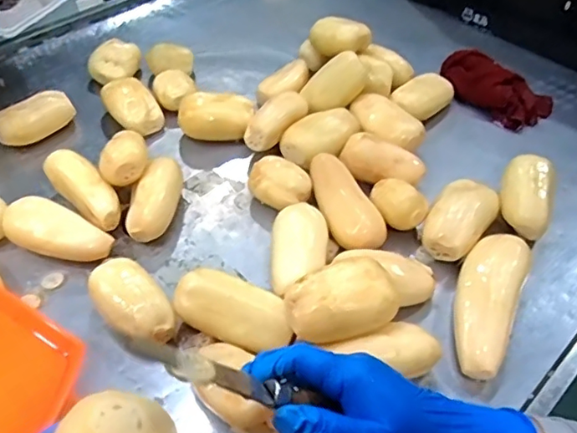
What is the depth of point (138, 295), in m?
0.64
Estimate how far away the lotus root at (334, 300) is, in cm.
62.1
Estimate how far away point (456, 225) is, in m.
0.74
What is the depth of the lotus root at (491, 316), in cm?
67.8
